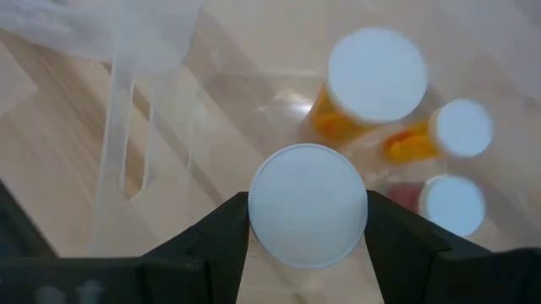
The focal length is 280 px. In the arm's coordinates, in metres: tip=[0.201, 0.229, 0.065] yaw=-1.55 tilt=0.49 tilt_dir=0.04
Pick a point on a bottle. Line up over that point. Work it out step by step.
Bottle: at (308, 205)
Where the gripper would land: (298, 199)
Offset right in the picture ≈ 0.002 m
Offset up in the picture ≈ -0.001 m
Picture right, in the arm's axes = (cos(yaw), sin(yaw)) = (cos(-1.55), sin(-1.55)) = (0.021, -1.000)
Picture up, in the arm's axes = (-sin(yaw), cos(yaw)) = (1.000, 0.021)
Move = offset right × picture right + offset up × picture up = 0.002 × (0.021, -1.000) + (-0.001) × (1.000, 0.021) = (-0.001, -0.002) m
Target = tip + move = (0.201, 0.229) + (-0.001, -0.002) = (0.200, 0.227) m
Distance to move = √((-0.001)² + (-0.002)²) = 0.002 m
Lined up already (within 0.02 m)? 0.002 < 0.02, so yes
